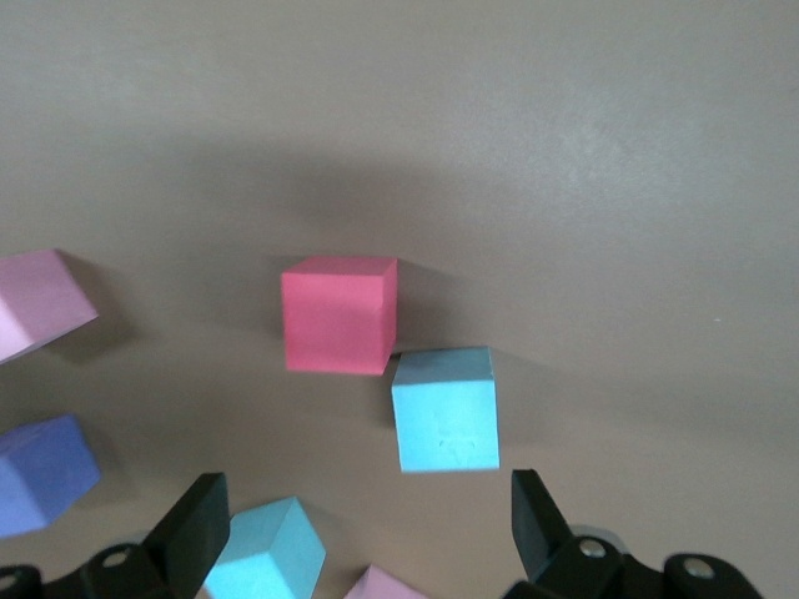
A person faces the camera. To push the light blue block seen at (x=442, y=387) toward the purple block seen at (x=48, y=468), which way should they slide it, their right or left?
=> right
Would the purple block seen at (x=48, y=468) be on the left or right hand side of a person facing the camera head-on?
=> right
